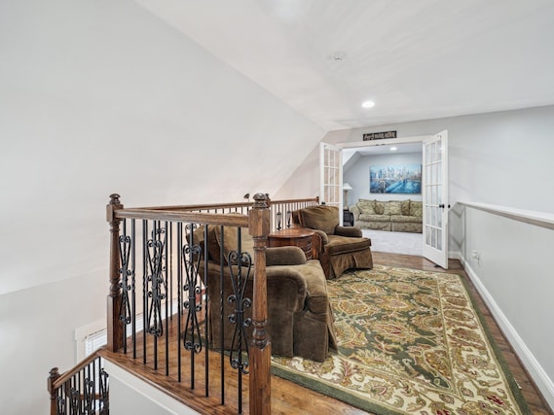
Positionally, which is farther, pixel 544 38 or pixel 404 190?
pixel 404 190

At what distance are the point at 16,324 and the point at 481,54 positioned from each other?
5543 mm

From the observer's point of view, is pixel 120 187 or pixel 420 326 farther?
pixel 120 187

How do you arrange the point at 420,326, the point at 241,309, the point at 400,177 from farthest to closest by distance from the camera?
the point at 400,177 > the point at 420,326 > the point at 241,309

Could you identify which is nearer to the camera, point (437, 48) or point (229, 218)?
point (229, 218)

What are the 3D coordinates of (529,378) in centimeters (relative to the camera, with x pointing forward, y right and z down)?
(160, 162, 110)

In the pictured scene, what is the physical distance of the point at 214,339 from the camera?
1.98 metres

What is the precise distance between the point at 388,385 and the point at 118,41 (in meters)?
2.95

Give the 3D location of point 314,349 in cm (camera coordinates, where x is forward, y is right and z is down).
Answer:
(181, 27, 99)

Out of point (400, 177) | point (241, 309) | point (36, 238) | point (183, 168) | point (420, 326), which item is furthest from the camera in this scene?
point (400, 177)

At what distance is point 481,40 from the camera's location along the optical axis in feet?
6.92

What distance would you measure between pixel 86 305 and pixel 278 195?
12.7 ft

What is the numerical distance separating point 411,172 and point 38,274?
9.31 m

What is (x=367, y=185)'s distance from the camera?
948 cm

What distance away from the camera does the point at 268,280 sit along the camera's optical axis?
5.86 ft

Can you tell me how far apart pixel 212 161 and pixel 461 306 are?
342 cm

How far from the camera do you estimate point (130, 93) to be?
2293mm

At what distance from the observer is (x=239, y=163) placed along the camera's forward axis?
4.14 meters

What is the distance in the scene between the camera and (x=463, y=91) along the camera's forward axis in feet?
10.6

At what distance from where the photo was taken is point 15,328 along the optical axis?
3.03 meters

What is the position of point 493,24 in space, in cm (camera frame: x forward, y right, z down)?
(191, 166, -140)

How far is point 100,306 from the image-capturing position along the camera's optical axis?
370 centimetres

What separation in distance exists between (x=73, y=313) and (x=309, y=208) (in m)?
3.36
